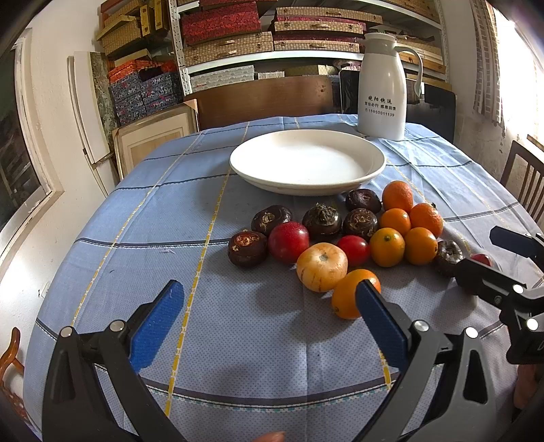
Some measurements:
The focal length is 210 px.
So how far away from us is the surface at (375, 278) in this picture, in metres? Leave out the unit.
0.140
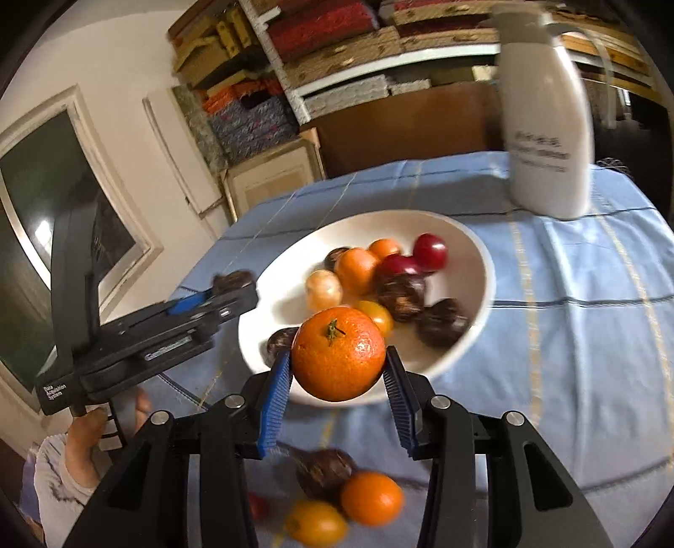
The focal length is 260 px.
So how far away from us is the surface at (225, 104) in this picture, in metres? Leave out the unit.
1.121
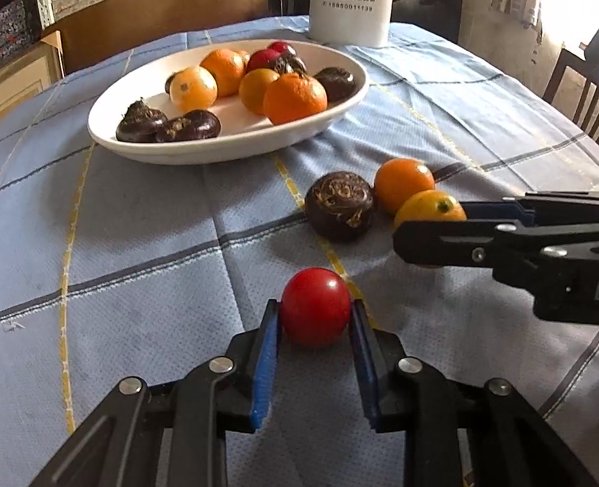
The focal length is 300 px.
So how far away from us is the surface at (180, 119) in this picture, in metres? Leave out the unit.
0.188
